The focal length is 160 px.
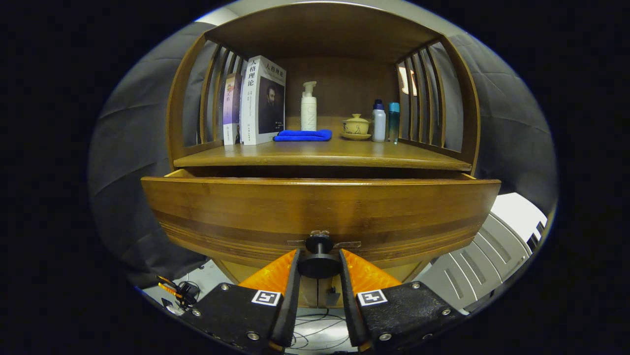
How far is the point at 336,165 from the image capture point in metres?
0.205

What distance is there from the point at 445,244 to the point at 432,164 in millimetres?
136

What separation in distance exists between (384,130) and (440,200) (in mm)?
316

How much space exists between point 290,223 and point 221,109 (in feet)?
1.267

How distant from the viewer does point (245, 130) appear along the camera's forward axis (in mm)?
318

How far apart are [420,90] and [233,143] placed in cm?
52.2

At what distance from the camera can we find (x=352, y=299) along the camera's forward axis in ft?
0.205

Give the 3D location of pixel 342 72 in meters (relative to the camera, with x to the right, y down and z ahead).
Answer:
(0.079, -0.440, 0.422)

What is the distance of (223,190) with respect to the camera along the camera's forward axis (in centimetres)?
13.8

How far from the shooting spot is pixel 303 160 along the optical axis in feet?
0.657

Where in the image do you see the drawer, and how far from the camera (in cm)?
[320,207], 13.9 cm

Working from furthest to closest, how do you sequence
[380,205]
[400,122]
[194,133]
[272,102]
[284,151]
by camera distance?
[400,122], [272,102], [194,133], [284,151], [380,205]

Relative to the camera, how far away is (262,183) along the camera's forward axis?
133 mm

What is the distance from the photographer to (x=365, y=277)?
86mm

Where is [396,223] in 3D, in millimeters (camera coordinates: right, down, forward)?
(78, 46, 144)

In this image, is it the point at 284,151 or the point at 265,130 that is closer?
the point at 284,151

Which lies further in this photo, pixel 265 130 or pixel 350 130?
pixel 350 130

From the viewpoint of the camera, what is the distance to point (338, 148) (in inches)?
10.69
